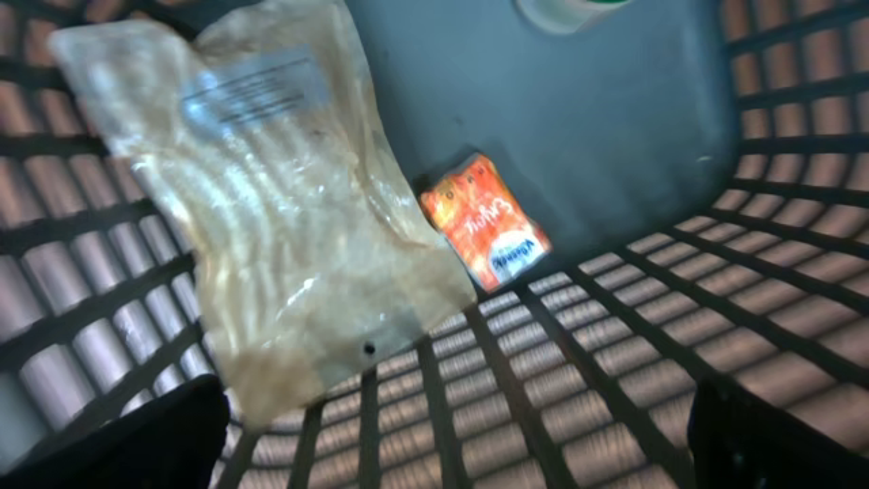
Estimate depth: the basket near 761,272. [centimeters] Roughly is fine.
22cm.

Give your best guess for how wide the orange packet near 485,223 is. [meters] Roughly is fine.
0.05m.

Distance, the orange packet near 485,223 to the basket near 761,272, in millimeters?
147mm.

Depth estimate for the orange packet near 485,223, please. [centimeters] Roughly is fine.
28cm.

